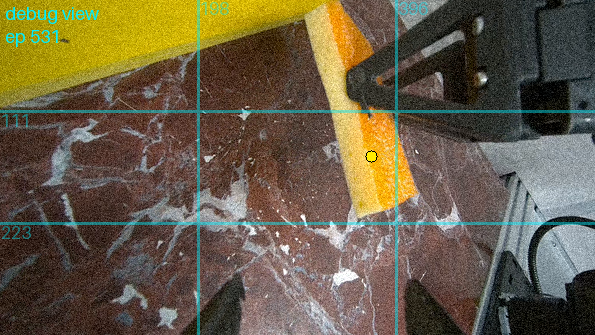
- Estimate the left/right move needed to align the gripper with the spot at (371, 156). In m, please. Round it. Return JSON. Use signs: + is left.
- {"left_m": -0.03}
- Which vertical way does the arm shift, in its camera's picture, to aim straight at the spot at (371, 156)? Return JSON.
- {"value": "up"}
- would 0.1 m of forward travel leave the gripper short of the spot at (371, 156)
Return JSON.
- {"value": false}
